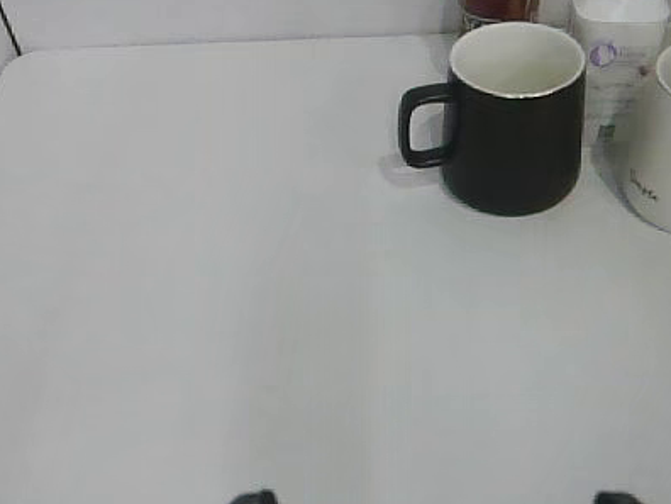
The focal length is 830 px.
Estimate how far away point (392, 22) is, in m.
0.671
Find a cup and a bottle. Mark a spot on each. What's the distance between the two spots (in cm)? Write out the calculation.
Cup: pixel (515, 162), depth: about 46.8 cm
Bottle: pixel (617, 5), depth: about 51.0 cm
Difference across the image: about 12.2 cm
Depth difference = 51.0 - 46.8 = 4.2 cm
Distance = sqrt(difference across the image^2 + depth difference^2) = sqrt(12.2^2 + 4.2^2) = 12.9 cm
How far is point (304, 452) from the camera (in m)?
0.404
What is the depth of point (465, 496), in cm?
38.5
